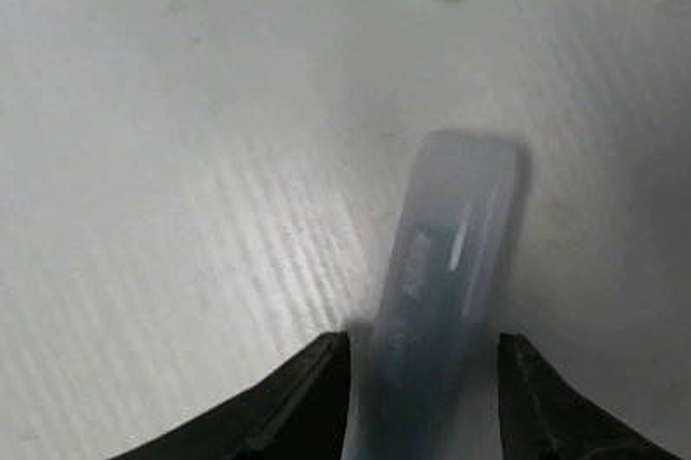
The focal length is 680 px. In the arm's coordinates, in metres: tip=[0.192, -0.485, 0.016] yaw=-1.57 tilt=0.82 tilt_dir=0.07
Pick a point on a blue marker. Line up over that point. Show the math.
Blue marker: at (460, 193)
Where the gripper would land: (421, 350)
Error right in the image ≈ 0.009 m
Error up in the image ≈ 0.033 m
Image right, in the arm's axes = (cos(yaw), sin(yaw)) = (cos(-1.57), sin(-1.57)) = (0.001, -1.000)
Image up, in the arm's axes = (-sin(yaw), cos(yaw)) = (1.000, 0.001)
Move = error right · image right + error up · image up = 0.009 · (0.001, -1.000) + 0.033 · (1.000, 0.001) = (0.033, -0.009) m
New position = tip + move = (0.192, -0.485) + (0.033, -0.009) = (0.225, -0.494) m
Length of the move = √(0.033² + (-0.009)²) = 0.034 m
Lined up already (within 0.02 m)? 0.034 ≥ 0.02, so no
